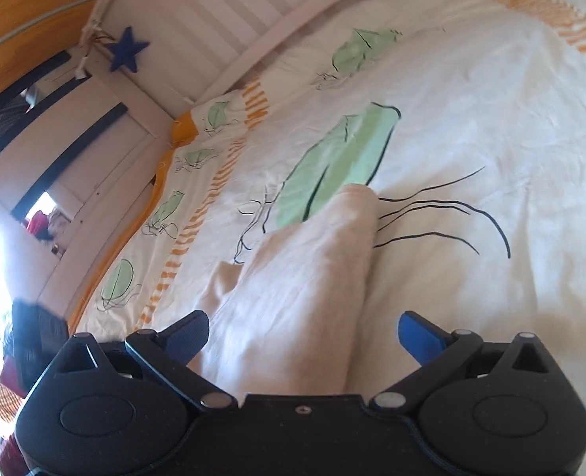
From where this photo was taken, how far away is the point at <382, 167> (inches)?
11.6 in.

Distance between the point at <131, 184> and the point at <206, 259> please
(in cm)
84.1 cm.

